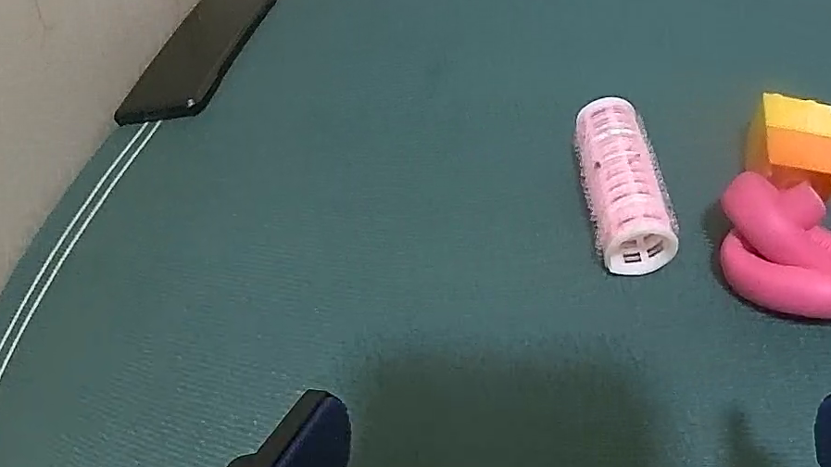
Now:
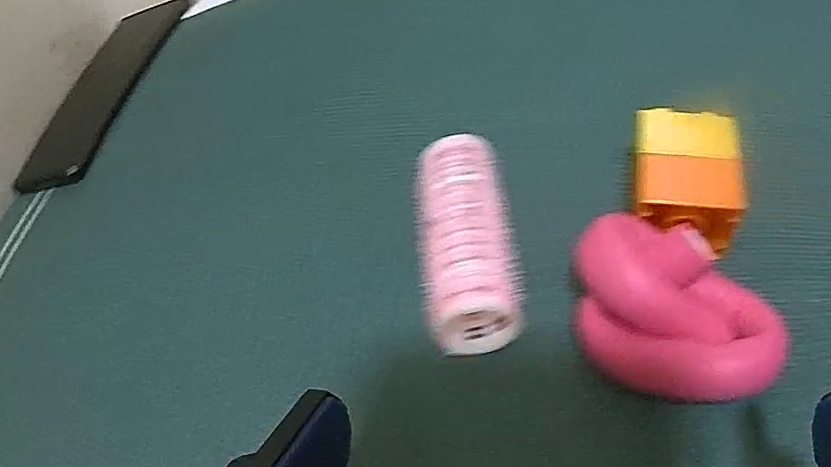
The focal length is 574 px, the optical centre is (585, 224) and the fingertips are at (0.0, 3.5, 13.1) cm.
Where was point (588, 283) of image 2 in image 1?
[732, 222]
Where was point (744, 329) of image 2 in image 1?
out of view
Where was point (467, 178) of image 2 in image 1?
[625, 132]
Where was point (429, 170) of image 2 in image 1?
[590, 125]
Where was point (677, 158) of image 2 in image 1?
[791, 132]
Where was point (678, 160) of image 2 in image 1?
[792, 134]
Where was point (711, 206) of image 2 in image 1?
[820, 171]
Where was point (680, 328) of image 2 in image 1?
[805, 260]
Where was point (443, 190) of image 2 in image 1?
[605, 140]
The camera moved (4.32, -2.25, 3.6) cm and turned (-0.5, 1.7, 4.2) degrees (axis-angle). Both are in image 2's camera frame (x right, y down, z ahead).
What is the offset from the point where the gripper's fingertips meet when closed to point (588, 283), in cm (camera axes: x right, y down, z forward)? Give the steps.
In image 1: (732, 222)
Lens distortion: small
Without the rotation = (732, 222) rotated by (0.5, -1.7, -4.2) degrees = (713, 207)
Disparity in x = 713 - 588 = 125 px
Pixels from centre = 713 - 585 = 128 px
Depth = (focal length · move right - pixels from centre · move ahead) / disparity = (574 · 4.32 - 128 · 3.6) / 125 = (2479.68 - 460.8) / 125 = 2018.88 / 125 = 16.2 cm
Right of the camera = (x - centre x) · depth / focal length = (588 - 585) · 16.2 / 574 = 0.1 cm
Down from the camera = (y - centre y) · depth / focal length = (283 - 224) · 16.2 / 574 = 1.7 cm
From the fingertips = (right, down, depth) - fingertips = (0.1, 1.7, 16.2) - (0.0, 3.5, 13.1) = (0.1, -1.8, 3.1) cm
Would closing now pinch that exact spot? no
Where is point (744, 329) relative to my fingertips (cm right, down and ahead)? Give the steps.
In image 1: out of view, so can't triangulate
Estimated depth ≈ 15.3 cm
Right of the camera ≈ 4.4 cm
Down from the camera ≈ 2.9 cm
From the fingertips = (right, down, depth) - fingertips = (4.4, 2.9, 15.3) - (0.0, 3.5, 13.1) = (4.4, -0.6, 2.2) cm
Would closing now pinch that exact spot? no
